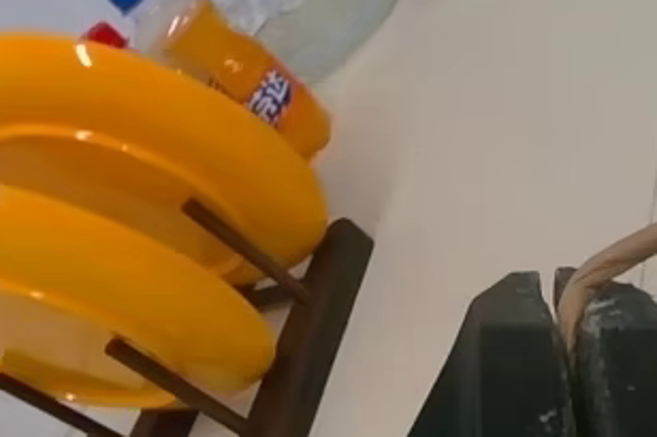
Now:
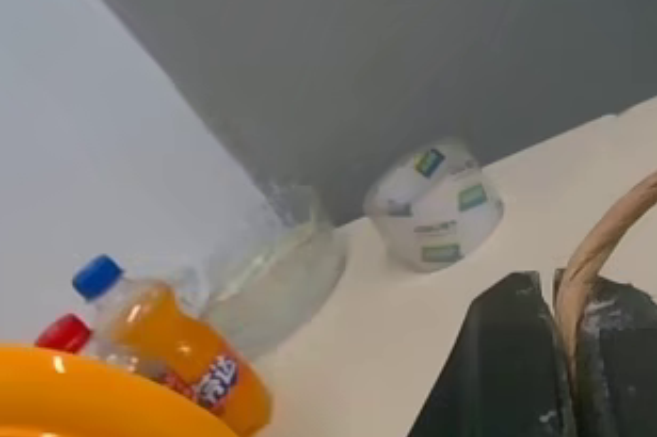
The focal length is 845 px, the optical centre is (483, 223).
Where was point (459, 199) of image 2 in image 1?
out of view
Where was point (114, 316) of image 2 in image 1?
[155, 31]
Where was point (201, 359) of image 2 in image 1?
[251, 76]
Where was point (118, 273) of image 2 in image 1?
out of view
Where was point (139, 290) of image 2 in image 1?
[178, 3]
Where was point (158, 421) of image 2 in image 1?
[196, 119]
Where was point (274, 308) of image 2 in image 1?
[329, 28]
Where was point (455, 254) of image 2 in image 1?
out of view
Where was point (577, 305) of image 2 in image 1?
on the gripper
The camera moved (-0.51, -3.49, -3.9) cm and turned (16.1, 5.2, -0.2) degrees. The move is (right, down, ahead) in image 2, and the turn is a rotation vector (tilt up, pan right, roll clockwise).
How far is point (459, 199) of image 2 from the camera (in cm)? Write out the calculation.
Match in image 1: out of view, so can't triangulate
Depth ≈ 59.8 cm
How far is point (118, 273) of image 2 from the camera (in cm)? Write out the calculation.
Match in image 1: out of view, so can't triangulate
Depth ≈ 52.3 cm
